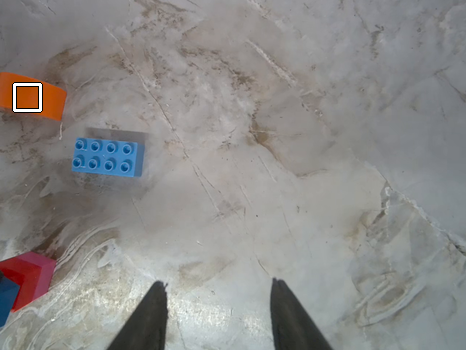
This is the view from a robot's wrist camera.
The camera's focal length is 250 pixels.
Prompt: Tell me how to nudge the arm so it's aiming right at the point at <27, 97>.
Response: 19.0cm to the left, 2.6cm up

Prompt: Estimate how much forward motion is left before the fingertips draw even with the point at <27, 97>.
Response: About 17.3cm

